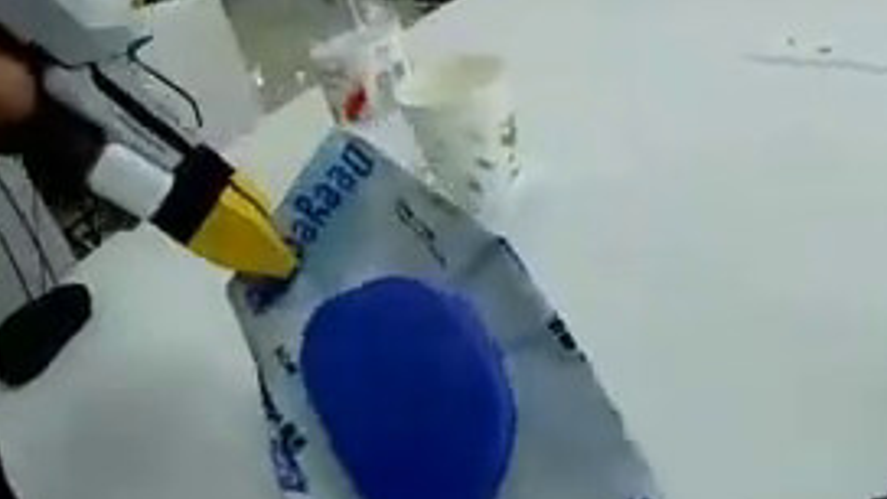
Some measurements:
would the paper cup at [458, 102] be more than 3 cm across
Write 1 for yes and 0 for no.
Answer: 1
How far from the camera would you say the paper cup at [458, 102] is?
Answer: 0.380 m.
